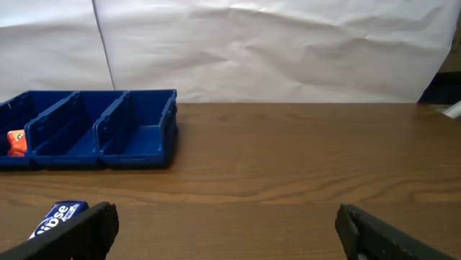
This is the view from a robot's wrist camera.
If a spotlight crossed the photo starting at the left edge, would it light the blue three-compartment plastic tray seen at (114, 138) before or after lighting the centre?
before
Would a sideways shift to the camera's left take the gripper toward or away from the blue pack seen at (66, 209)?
toward
